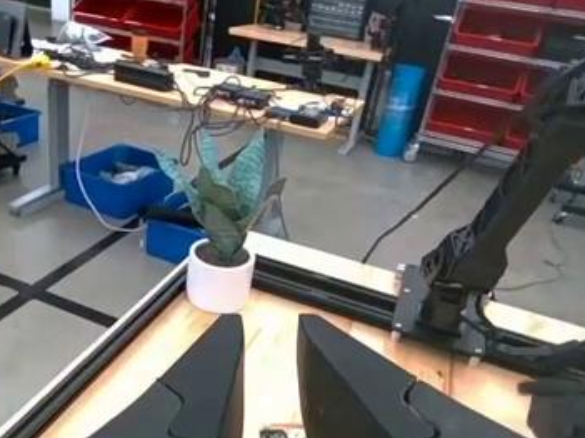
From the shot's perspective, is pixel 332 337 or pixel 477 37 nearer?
pixel 332 337

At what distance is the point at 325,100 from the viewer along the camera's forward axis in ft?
8.00

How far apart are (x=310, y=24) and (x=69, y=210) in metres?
2.95

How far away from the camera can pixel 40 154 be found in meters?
3.47

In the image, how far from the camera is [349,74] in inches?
183.38

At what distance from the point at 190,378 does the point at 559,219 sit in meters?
4.26

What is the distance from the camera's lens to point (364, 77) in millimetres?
4541

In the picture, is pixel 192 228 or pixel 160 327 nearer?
pixel 160 327

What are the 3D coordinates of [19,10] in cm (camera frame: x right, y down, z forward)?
(-124.0, -95.0, 235.1)

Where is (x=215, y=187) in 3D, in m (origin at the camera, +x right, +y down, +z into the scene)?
(-0.097, -0.039, 0.669)

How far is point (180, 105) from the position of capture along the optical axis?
2152 millimetres

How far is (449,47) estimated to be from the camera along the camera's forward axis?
4.31m

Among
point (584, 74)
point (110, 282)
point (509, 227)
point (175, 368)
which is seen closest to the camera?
point (175, 368)

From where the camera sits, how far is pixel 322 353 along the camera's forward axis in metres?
0.08

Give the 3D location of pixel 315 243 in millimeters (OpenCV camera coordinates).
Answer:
(120, 142, 3039)

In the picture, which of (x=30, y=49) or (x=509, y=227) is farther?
(x=30, y=49)

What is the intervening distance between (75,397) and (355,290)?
454mm

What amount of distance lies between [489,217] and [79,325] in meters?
1.72

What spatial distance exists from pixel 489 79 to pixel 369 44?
3.212ft

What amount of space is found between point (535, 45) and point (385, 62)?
3.450 ft

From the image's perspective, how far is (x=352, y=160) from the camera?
4.53 meters

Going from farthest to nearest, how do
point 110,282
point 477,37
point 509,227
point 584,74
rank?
point 477,37, point 110,282, point 509,227, point 584,74

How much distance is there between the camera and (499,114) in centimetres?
438.5
